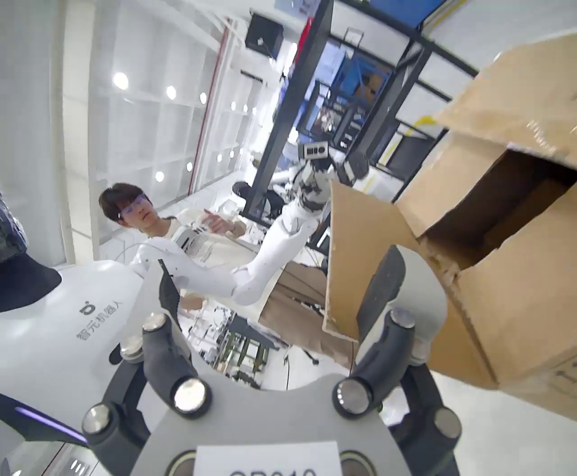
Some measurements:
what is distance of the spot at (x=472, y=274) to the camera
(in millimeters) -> Estimated at 192mm.
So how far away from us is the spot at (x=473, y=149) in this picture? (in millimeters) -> The camera is 240mm from the spot at (x=473, y=149).
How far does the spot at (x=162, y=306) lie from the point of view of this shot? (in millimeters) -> Estimated at 87mm.
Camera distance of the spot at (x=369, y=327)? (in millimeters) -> Estimated at 81mm.
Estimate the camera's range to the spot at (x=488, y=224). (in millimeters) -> 290mm or so.
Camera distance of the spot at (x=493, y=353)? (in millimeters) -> About 140mm from the camera.
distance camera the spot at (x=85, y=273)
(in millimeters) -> It's 377mm away.
